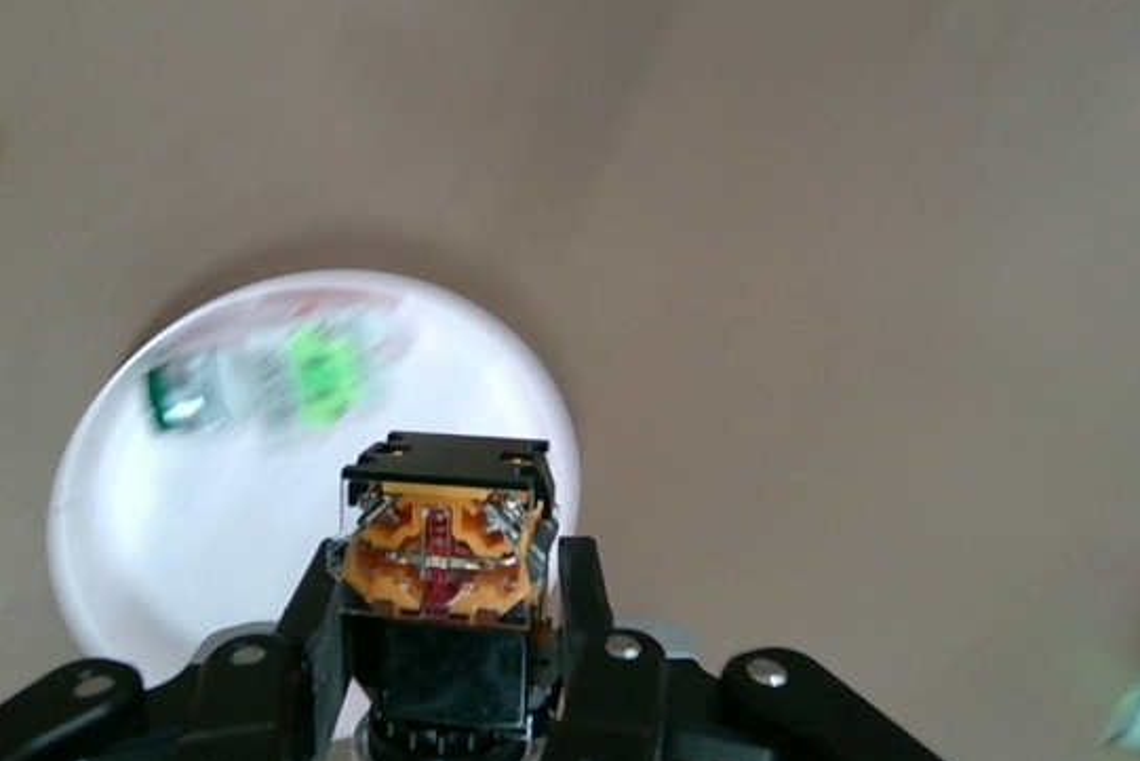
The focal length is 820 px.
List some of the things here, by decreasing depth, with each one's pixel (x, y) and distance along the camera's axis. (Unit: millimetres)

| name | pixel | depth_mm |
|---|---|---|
| white plate | [159, 547] | 300 |
| clear plastic bottle | [300, 372] | 270 |

